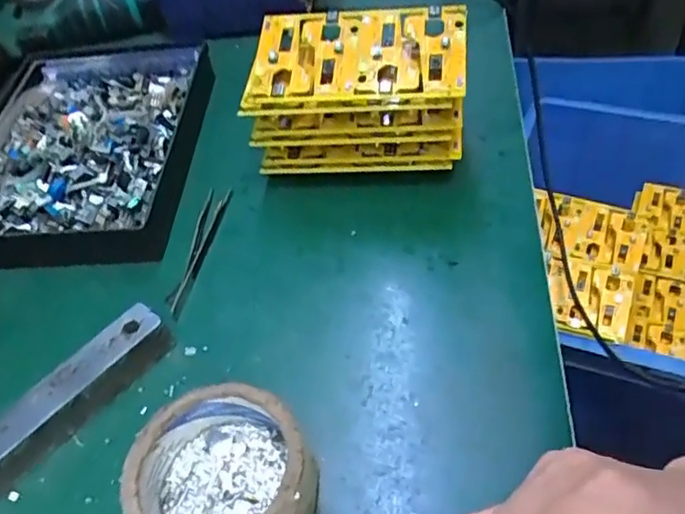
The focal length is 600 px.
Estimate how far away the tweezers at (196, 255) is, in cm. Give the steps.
Edge pixels: (230, 190), (173, 319)
Physical span across the line of sight ≈ 10.0 cm
Span in pixels = √((230 − 173)² + (319 − 190)²) = 141 px
Distance from the camera = focal length × physical span ÷ span in pixels = 600 × 10.0 ÷ 141 = 42.6 cm
